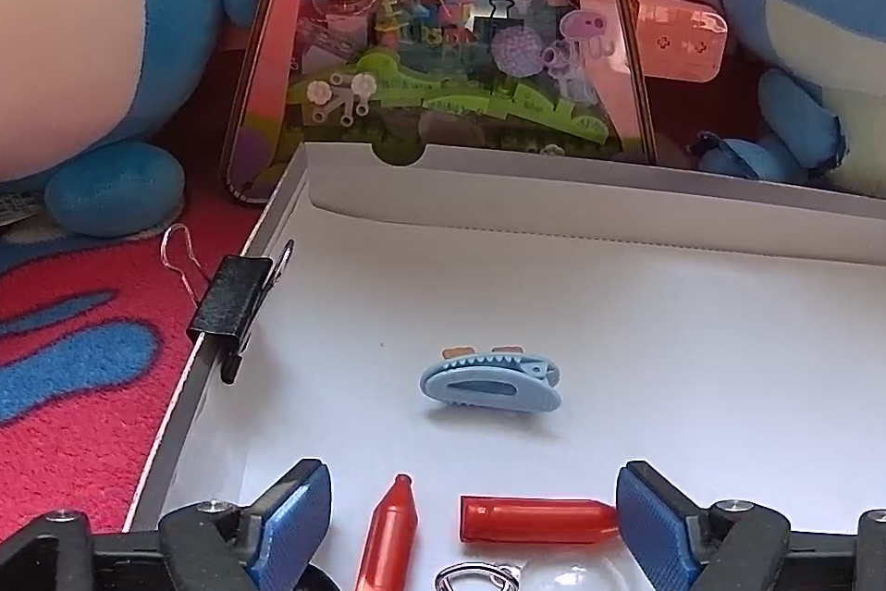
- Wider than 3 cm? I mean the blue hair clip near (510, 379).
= No
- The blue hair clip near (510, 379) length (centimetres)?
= 3.7
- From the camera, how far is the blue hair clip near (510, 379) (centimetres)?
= 19.4
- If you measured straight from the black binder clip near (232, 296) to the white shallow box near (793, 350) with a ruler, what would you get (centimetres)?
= 19.0
